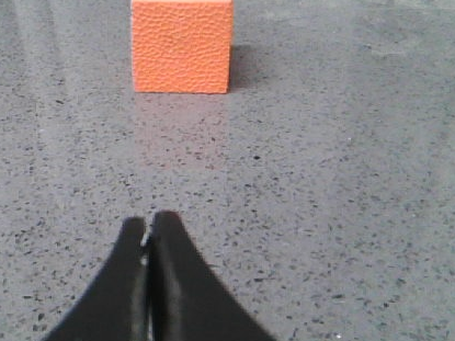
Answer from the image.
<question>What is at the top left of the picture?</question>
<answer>An orange block</answer>
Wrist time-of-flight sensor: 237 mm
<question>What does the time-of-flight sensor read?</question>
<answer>The time-of-flight sensor reads 237 mm.</answer>
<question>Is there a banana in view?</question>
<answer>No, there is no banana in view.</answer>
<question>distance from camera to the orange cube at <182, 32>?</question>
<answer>roughly 31.9cm</answer>
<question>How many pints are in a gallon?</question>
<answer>8 pints</answer>
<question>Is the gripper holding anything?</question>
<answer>No, the gripper isn't holding anything.</answer>
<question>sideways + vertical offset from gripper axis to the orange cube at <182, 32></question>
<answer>right 1.5cm, up 0.1cm</answer>
